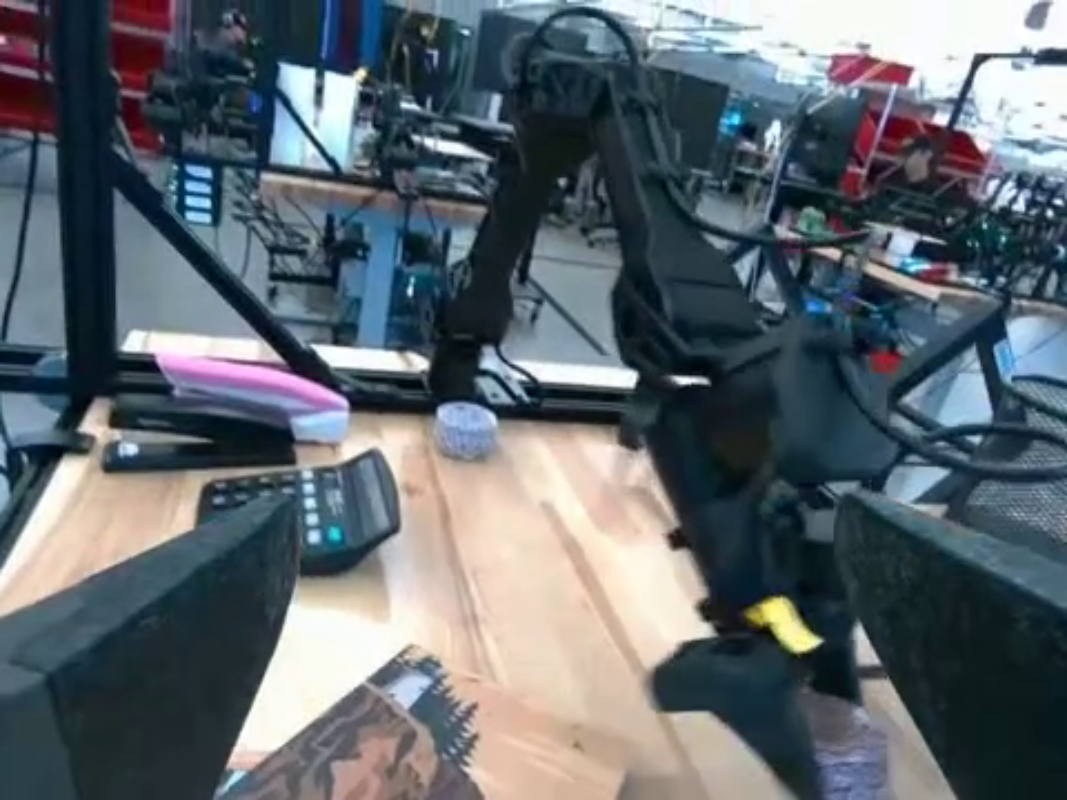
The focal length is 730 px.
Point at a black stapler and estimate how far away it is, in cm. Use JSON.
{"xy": [250, 436], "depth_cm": 64.2}
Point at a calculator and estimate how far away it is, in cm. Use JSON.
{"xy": [347, 492], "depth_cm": 56.8}
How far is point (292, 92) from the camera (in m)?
2.233
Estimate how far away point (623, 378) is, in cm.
100.4
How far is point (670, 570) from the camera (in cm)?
61.7
